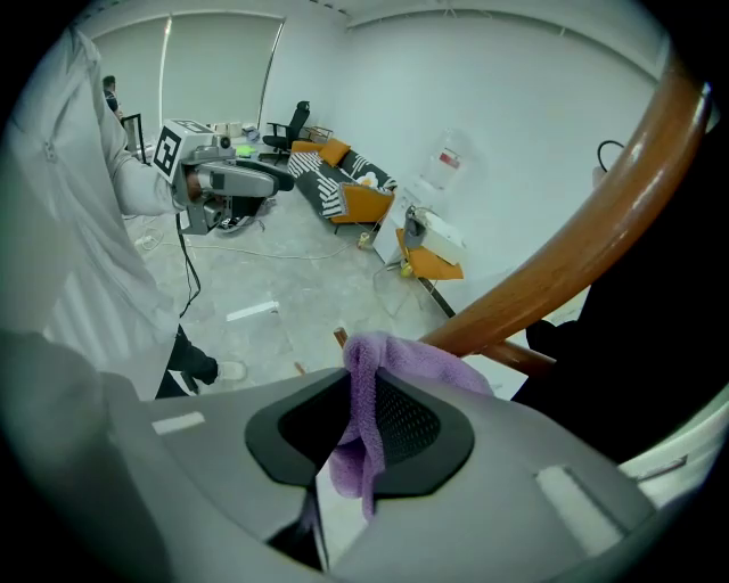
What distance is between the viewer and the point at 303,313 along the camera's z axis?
44.19 inches

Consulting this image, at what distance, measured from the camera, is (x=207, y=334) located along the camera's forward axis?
2.592ft

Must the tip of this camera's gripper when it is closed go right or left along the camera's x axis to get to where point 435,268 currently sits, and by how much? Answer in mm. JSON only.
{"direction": "right", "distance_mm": 456}

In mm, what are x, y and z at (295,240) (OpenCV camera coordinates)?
(-648, -407, 1505)

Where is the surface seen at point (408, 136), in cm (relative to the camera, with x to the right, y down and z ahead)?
(42.7, -148.0, 136.9)

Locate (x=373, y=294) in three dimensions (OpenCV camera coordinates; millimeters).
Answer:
(64, 82, 1445)

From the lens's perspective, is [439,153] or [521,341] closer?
[521,341]

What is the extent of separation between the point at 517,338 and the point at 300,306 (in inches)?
54.14

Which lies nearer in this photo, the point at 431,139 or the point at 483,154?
the point at 483,154

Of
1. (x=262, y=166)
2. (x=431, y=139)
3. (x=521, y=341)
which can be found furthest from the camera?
(x=431, y=139)

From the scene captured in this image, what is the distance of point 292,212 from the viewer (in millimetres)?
1750

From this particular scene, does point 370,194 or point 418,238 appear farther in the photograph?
point 370,194

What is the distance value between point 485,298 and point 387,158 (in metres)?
2.096

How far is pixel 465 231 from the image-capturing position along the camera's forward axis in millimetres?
1270

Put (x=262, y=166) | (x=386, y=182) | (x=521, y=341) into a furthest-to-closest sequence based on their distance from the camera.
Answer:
(x=386, y=182)
(x=521, y=341)
(x=262, y=166)

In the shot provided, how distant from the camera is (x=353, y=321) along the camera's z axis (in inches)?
48.22

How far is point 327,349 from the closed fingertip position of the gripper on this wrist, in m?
1.024

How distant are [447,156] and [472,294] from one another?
1.127 m

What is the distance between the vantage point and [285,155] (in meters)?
2.469

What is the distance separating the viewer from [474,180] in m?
1.080

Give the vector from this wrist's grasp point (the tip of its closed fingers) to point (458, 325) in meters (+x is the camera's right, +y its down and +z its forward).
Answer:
(0.074, -0.024, 0.007)

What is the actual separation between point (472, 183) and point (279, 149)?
305.5 cm

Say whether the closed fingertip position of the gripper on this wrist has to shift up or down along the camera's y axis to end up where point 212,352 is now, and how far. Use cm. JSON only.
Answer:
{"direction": "down", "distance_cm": 33.3}

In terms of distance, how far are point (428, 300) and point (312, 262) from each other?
1.161m

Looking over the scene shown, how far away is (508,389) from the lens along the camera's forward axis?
0.828 metres

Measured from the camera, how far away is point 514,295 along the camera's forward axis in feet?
0.253

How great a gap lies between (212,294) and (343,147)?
91.89 inches
